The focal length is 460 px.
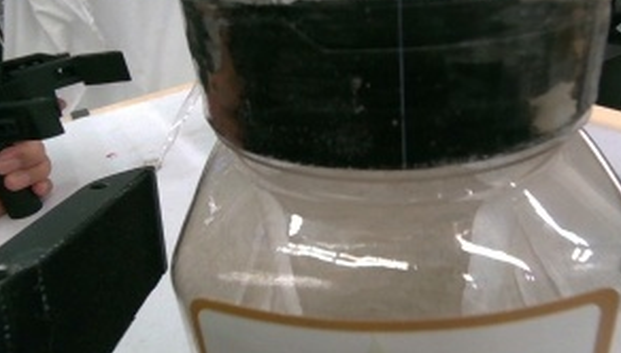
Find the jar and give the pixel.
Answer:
(405, 249)

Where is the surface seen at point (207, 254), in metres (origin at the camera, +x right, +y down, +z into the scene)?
(-0.015, 0.011, 0.068)

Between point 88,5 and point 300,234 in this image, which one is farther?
point 88,5

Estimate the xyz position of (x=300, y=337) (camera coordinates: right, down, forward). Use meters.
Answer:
(-0.001, 0.020, 0.059)

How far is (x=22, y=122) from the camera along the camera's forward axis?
0.277m

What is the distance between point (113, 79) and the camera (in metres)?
0.368

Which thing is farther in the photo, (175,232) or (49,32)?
(49,32)

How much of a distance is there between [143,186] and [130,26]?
70.83 inches

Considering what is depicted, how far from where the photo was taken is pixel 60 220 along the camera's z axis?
7.3 cm

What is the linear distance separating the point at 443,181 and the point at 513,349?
0.023 metres

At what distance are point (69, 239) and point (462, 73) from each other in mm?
58

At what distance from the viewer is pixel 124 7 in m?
1.656

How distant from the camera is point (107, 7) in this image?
5.344ft

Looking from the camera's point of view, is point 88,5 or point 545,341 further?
point 88,5

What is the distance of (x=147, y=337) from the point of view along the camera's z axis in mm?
257

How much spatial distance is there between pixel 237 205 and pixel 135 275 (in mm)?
28

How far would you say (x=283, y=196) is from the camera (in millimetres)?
65

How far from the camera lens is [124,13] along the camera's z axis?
166.3 cm
